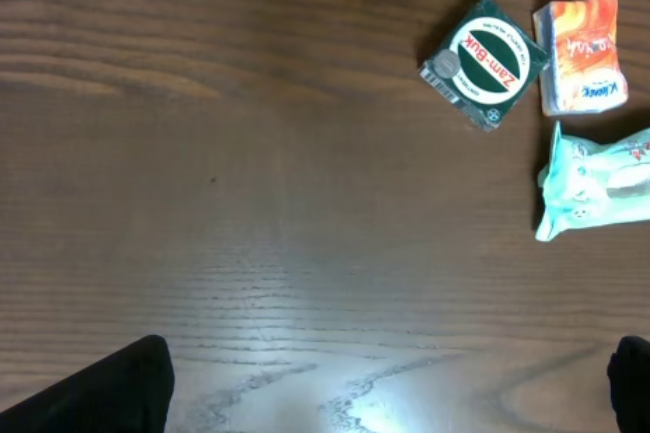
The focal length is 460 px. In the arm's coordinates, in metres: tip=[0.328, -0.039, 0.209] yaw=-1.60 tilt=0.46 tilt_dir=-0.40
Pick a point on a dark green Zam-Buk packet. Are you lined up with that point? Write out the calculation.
Dark green Zam-Buk packet: pixel (488, 62)
Where the gripper would land: (328, 243)
Error right in the picture ≈ 0.102 m
Error up in the picture ≈ 0.121 m
Picture right, in the arm's axes = (cos(yaw), sin(yaw)) = (cos(-1.60), sin(-1.60)) = (-0.029, -1.000)
Picture up, in the arm's axes = (-sin(yaw), cos(yaw)) = (1.000, -0.029)
Move = error right * picture right + error up * picture up = 0.102 * (-0.029, -1.000) + 0.121 * (1.000, -0.029) = (0.118, -0.106) m
Target = tip + move = (0.328, -0.039) + (0.118, -0.106) = (0.446, -0.145) m
Distance to move = sqrt(0.118^2 + (-0.106)^2) = 0.159 m
Lined up (within 0.02 m)? 0.159 >= 0.02, so no
